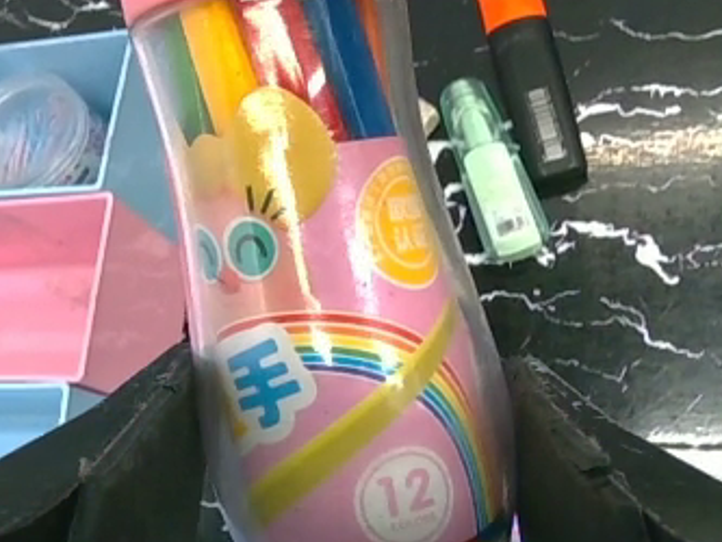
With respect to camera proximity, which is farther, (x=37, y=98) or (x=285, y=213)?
(x=37, y=98)

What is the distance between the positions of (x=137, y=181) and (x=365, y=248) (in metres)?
0.253

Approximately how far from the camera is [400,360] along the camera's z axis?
4.70 inches

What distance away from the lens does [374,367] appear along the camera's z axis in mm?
118

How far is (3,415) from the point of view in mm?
386

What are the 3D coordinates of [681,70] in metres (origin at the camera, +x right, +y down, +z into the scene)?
(0.135, -0.085, 0.353)

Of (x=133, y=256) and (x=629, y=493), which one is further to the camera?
(x=133, y=256)

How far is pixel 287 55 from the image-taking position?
0.114 meters

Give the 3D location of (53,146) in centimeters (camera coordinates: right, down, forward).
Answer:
(-13.3, -5.4, 36.6)

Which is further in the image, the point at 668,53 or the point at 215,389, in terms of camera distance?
the point at 668,53

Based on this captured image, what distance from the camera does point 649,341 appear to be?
1.060 ft

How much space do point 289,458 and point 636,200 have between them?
0.258 m

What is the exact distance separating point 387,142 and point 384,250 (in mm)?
15

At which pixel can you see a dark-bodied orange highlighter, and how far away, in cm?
(536, 89), 35.3 cm

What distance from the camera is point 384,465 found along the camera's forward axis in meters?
0.119

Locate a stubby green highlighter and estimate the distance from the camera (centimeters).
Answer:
(486, 170), 34.9 centimeters

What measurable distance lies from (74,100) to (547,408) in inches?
12.24

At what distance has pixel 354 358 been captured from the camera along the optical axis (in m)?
0.118

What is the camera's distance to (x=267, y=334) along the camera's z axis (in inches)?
4.70
